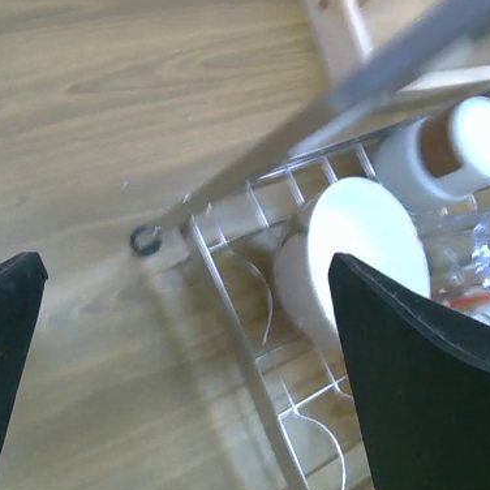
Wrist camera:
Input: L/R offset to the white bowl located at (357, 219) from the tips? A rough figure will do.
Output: 110 millimetres right
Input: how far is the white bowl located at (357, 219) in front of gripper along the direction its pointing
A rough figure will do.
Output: 134 millimetres
